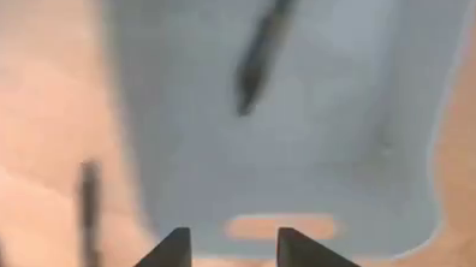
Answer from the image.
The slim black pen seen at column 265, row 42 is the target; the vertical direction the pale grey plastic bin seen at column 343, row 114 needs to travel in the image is up.
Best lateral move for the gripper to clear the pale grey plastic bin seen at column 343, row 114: left.
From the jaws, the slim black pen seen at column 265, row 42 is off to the right as seen in the photo.
